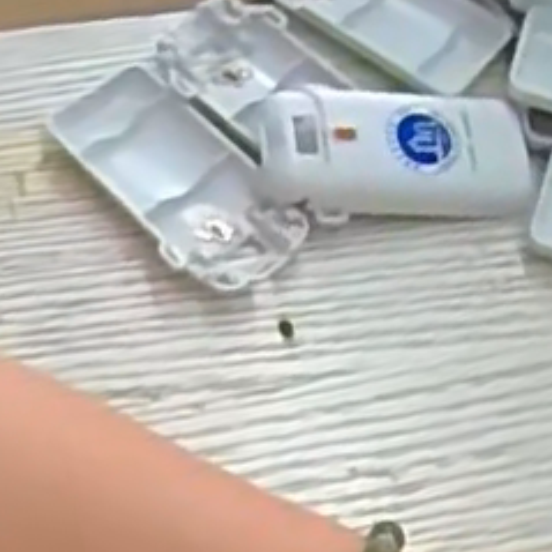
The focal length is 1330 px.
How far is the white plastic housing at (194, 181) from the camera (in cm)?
46.6
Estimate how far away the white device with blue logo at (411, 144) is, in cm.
46.1
